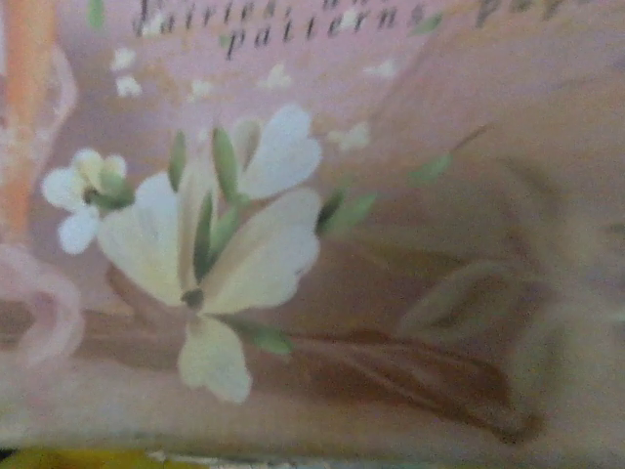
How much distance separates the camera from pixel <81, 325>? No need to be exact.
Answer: roughly 5 centimeters
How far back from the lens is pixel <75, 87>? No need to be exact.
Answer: roughly 5 centimeters
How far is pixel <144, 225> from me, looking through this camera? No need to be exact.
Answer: roughly 5 centimeters
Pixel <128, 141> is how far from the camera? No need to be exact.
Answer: roughly 5 centimeters
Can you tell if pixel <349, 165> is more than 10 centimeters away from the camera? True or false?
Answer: false
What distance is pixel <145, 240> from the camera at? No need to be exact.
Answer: roughly 5 centimeters
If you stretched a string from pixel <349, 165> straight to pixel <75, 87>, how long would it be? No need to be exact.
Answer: roughly 4 centimeters
